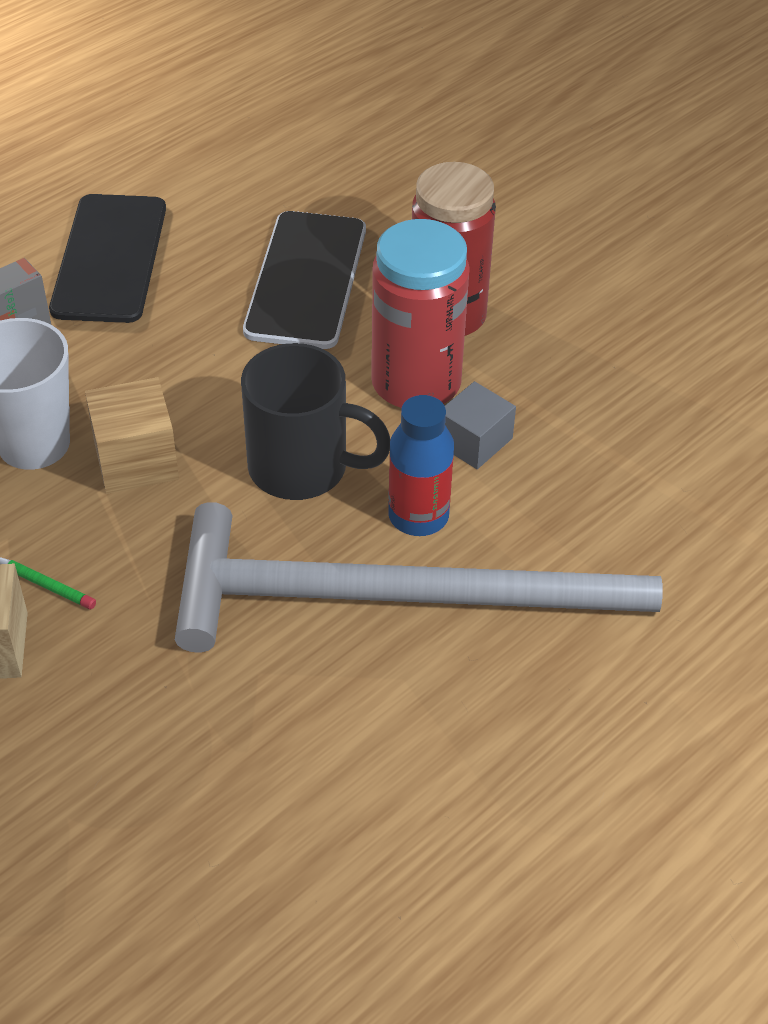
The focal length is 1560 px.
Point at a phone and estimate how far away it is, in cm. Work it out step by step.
Position in the image: (305, 280)
Edges: (261, 268), (350, 291)
Apparent span = √((350 - 261)² + (291 - 268)²) = 92 px
True span ≈ 7.8 cm
Depth = focal length · true span / apparent span = 1560 · 7.8 / 92 = 132.3 cm
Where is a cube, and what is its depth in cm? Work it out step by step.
Position in the image: (132, 435)
Edges: (123, 384), (143, 486)
Apparent span = √((143 - 123)² + (486 - 384)²) = 104 px
True span ≈ 7.5 cm
Depth = focal length · true span / apparent span = 1560 · 7.5 / 104 = 112.5 cm
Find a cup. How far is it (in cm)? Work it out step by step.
Position in the image: (39, 404)
Edges: (34, 468), (35, 319)
Apparent span = √((35 - 34)² + (468 - 319)²) = 149 px
True span ≈ 10.9 cm
Depth = focal length · true span / apparent span = 1560 · 10.9 / 149 = 114.1 cm
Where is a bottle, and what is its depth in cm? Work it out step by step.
Position in the image: (420, 468)
Edges: (389, 463), (452, 467)
Apparent span = √((452 - 389)² + (467 - 463)²) = 63 px
True span ≈ 4.3 cm
Depth = focal length · true span / apparent span = 1560 · 4.3 / 63 = 106.5 cm
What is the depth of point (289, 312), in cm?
125.1
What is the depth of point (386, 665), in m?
1.038
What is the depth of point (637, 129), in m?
1.432
